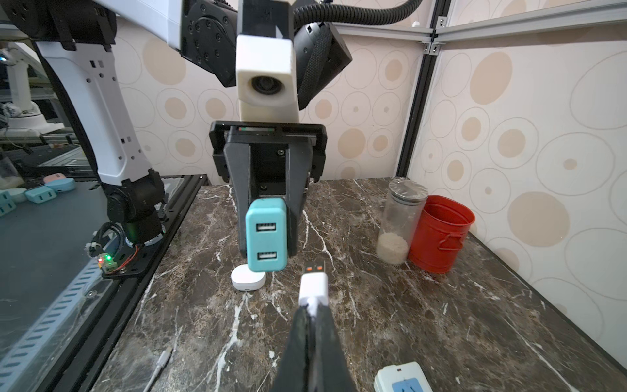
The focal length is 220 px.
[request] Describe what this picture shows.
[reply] A robot arm holds a teal and white block with two slots above a dark marbled countertop, with a clear jar and a red bucket standing near a wall patterned with circles.
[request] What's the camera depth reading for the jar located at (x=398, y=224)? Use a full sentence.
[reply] The camera depth at the jar located at (x=398, y=224) is 0.411 metres.
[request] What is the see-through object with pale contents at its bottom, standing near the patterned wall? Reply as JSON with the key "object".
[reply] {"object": "jar"}
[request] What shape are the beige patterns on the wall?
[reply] They are round, like circles and ovals.
